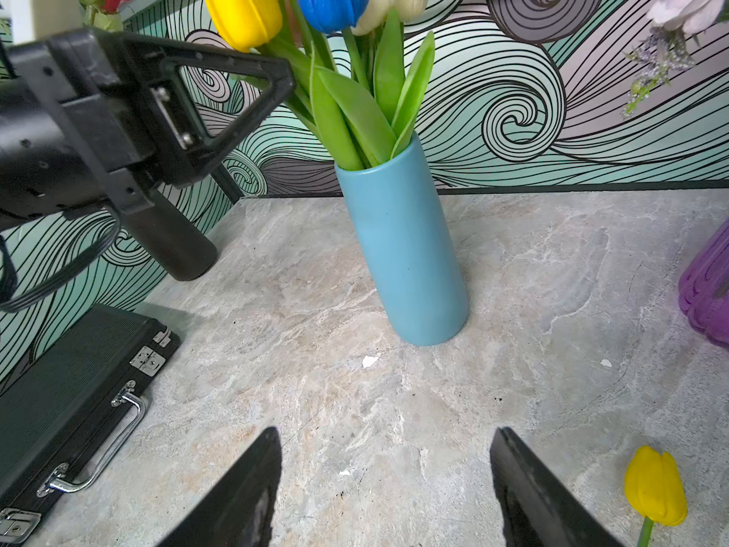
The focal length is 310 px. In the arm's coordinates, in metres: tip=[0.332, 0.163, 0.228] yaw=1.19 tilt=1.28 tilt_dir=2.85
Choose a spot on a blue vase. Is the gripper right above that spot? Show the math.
Blue vase: at (393, 203)
Spot straight below the gripper: below the picture
Error right in the picture: about -0.002 m
Error up in the picture: about 0.178 m
Picture right, in the arm's axes = (cos(yaw), sin(yaw)) = (cos(1.19), sin(1.19)) = (0.372, 0.928)
Picture up, in the arm's axes = (-sin(yaw), cos(yaw)) = (-0.928, 0.372)
Move = error right * picture right + error up * picture up = -0.002 * (0.372, 0.928) + 0.178 * (-0.928, 0.372) = (-0.166, 0.064) m
Target = tip + move = (0.332, 0.163) + (-0.166, 0.064) = (0.166, 0.227) m
Distance to move = sqrt((-0.166)^2 + 0.064^2) = 0.178 m
Lined up (within 0.02 m)? 0.178 >= 0.02, so no
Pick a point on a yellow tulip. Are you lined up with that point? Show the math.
Yellow tulip: at (248, 21)
Spot straight below the gripper: below the picture
Error right in the picture: about -0.044 m
Error up in the picture: about 0.160 m
Picture right, in the arm's axes = (cos(yaw), sin(yaw)) = (cos(1.19), sin(1.19)) = (0.372, 0.928)
Picture up, in the arm's axes = (-sin(yaw), cos(yaw)) = (-0.928, 0.372)
Move = error right * picture right + error up * picture up = -0.044 * (0.372, 0.928) + 0.160 * (-0.928, 0.372) = (-0.165, 0.019) m
Target = tip + move = (0.332, 0.163) + (-0.165, 0.019) = (0.167, 0.182) m
Distance to move = sqrt((-0.165)^2 + 0.019^2) = 0.166 m
Lined up (within 0.02 m)? 0.166 >= 0.02, so no
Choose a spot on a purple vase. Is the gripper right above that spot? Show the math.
Purple vase: at (721, 280)
Spot straight below the gripper: below the picture
Error right in the picture: about 0.246 m
Error up in the picture: about 0.148 m
Picture right, in the arm's axes = (cos(yaw), sin(yaw)) = (cos(1.19), sin(1.19)) = (0.372, 0.928)
Picture up, in the arm's axes = (-sin(yaw), cos(yaw)) = (-0.928, 0.372)
Move = error right * picture right + error up * picture up = 0.246 * (0.372, 0.928) + 0.148 * (-0.928, 0.372) = (-0.046, 0.283) m
Target = tip + move = (0.332, 0.163) + (-0.046, 0.283) = (0.286, 0.446) m
Distance to move = sqrt((-0.046)^2 + 0.283^2) = 0.287 m
Lined up (within 0.02 m)? 0.287 >= 0.02, so no
